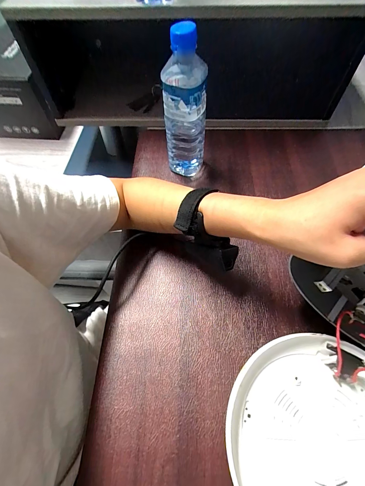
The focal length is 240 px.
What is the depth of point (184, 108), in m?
0.35
